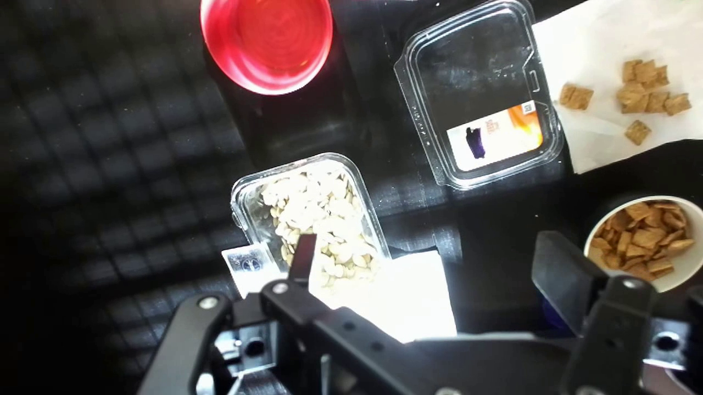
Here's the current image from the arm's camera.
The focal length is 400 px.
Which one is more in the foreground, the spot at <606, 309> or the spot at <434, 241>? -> spot at <606, 309>
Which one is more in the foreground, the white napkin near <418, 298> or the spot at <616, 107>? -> spot at <616, 107>
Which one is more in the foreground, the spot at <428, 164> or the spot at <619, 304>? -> spot at <619, 304>
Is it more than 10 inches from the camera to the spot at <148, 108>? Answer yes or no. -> yes
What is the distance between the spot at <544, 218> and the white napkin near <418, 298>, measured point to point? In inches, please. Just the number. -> 7.3
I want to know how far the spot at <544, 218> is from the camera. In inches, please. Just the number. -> 18.4
